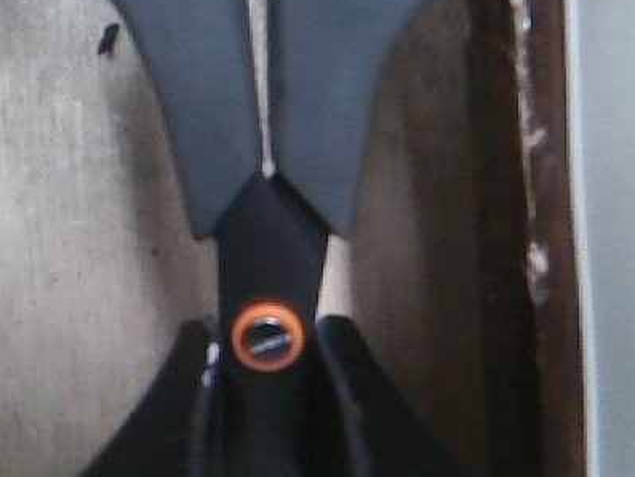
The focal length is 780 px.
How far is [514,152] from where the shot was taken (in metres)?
0.118

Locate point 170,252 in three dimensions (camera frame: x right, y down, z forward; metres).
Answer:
(-0.034, 0.003, 0.177)

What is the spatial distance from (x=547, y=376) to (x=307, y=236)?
49 millimetres

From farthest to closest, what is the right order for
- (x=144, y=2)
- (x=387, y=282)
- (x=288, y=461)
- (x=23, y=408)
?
(x=387, y=282) > (x=23, y=408) > (x=288, y=461) > (x=144, y=2)

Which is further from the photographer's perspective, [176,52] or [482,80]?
[482,80]

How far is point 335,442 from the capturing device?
0.089 m

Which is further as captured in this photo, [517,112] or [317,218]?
[517,112]

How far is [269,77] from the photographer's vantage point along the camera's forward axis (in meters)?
0.085

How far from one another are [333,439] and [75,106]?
106 millimetres

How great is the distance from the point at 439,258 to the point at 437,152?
0.083 feet

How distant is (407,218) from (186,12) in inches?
4.78

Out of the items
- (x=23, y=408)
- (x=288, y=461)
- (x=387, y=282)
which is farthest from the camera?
(x=387, y=282)

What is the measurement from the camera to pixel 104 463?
8.0cm

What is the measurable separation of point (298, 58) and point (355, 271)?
12.0 centimetres

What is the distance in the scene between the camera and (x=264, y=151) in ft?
0.300

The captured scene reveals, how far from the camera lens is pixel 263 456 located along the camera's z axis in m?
0.106

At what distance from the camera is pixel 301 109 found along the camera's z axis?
0.268 feet

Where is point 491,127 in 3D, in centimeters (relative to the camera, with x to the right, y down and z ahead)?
(2.7, -1.7, 12.1)

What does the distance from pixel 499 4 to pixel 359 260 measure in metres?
0.090

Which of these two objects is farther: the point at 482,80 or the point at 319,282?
the point at 482,80

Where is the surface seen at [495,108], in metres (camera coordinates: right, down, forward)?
(0.027, -0.020, 0.120)

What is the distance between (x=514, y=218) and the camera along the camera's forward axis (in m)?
0.119

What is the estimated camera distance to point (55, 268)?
0.167m
